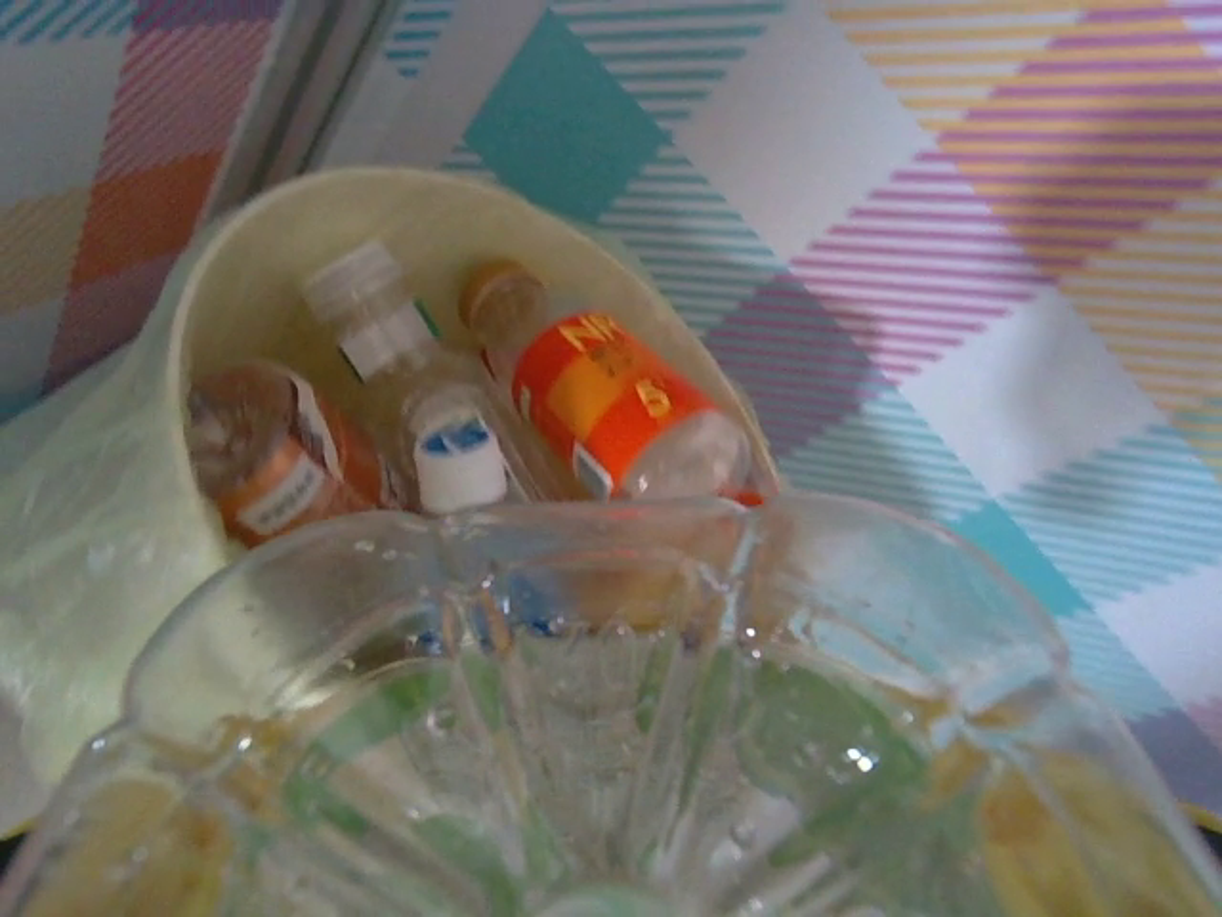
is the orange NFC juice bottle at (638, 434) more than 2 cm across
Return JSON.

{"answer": true}

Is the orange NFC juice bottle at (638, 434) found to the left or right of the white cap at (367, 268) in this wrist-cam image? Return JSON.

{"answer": "right"}

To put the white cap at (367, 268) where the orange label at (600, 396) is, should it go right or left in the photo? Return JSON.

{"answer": "right"}

